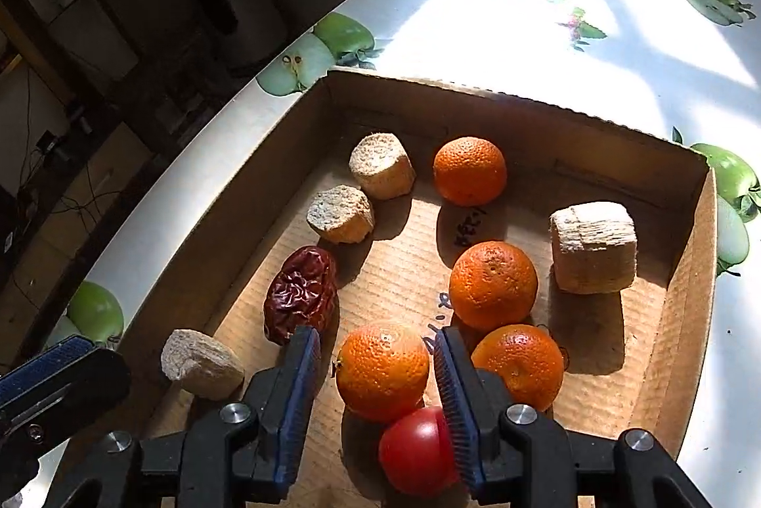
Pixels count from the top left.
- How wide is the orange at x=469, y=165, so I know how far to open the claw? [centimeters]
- 3.1 cm
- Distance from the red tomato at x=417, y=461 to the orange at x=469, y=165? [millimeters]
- 114 mm
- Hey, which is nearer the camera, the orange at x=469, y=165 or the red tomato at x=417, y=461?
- The red tomato
